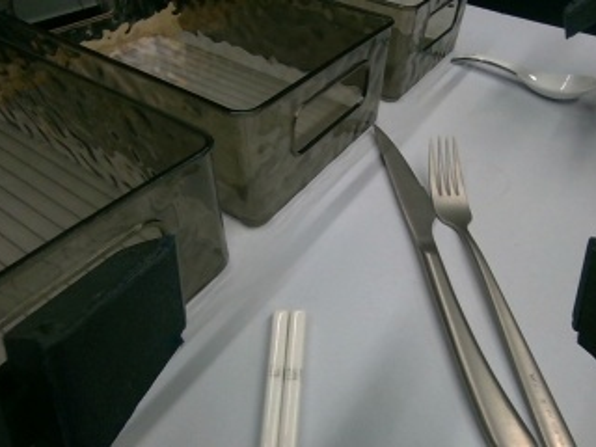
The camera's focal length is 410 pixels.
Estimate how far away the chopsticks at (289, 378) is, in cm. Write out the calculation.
Actual span ≈ 1.5 cm
Endpoints: (267, 377), (301, 379)
Apparent span = √((301 - 267)² + (379 - 377)²) = 34 px
Distance from the camera = focal length · actual span / apparent span = 410 · 1.5 / 34 = 18.1 cm
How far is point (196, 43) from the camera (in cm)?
39.2
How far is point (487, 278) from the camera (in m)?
0.220
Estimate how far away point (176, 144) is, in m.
0.182
